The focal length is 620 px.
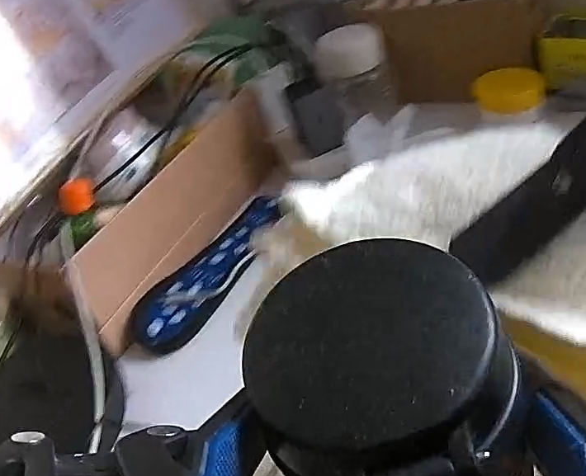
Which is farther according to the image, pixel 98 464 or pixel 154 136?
pixel 154 136

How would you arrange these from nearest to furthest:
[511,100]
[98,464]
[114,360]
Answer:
[98,464]
[114,360]
[511,100]

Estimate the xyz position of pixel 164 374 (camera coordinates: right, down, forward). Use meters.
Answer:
(-0.097, 0.100, 0.448)

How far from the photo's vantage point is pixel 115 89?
0.600 meters

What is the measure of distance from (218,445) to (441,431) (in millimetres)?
39

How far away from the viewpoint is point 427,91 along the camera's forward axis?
0.628m

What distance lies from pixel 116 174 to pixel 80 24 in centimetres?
19.0

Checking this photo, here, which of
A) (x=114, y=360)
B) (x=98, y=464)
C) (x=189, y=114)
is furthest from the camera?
(x=189, y=114)

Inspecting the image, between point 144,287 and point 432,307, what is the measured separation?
0.411m

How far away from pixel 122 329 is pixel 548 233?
15.42 inches

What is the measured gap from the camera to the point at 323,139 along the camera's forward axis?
559 millimetres

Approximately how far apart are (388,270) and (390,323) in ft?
0.042

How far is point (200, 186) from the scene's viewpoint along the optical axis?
54.3 centimetres

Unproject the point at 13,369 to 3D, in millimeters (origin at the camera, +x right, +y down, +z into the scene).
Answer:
(-232, 103, 464)

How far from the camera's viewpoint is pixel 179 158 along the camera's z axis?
0.516m

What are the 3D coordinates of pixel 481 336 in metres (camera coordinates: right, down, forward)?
(0.034, 0.018, 0.108)

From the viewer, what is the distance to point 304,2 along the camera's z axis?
68.9 cm

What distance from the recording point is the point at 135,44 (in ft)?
2.036

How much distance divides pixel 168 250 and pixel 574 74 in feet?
1.365

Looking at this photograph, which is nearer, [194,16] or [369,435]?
[369,435]

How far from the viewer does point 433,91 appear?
0.626 metres

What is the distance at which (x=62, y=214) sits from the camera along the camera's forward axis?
45.3 centimetres

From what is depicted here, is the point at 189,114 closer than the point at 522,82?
No
